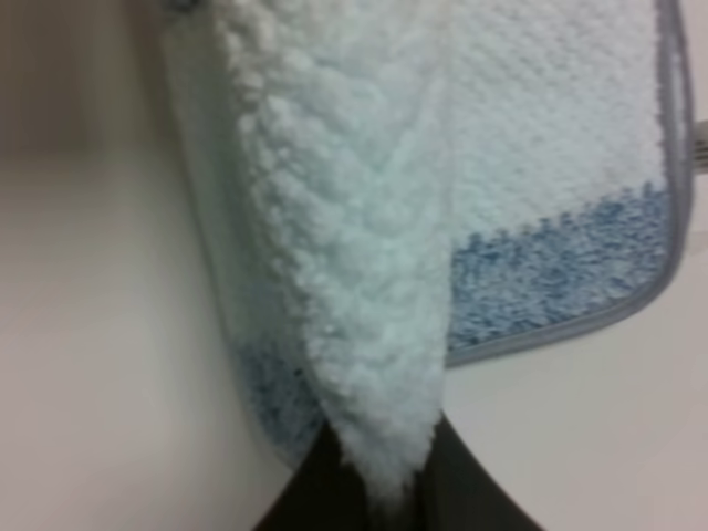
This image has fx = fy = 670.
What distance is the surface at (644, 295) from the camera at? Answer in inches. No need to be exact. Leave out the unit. 10
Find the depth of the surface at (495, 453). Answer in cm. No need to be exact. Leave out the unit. 27
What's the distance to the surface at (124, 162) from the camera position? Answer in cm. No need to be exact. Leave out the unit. 23
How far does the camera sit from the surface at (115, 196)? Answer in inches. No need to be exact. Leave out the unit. 9
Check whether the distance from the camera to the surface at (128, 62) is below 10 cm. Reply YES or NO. NO
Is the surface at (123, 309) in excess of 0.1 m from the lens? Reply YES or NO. YES
